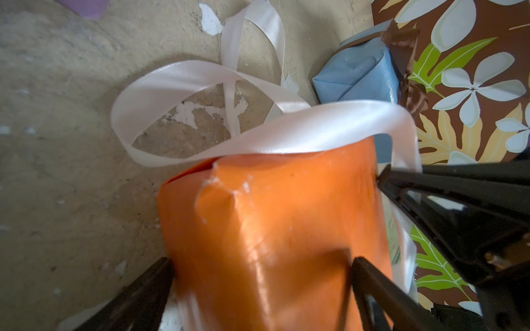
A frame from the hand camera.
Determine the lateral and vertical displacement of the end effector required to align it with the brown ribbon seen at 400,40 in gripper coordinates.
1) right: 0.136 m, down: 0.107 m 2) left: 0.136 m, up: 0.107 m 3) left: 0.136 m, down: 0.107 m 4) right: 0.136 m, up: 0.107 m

4) right: 0.136 m, up: 0.107 m

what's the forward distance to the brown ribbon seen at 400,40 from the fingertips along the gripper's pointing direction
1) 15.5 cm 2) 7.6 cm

1) 15.5 cm

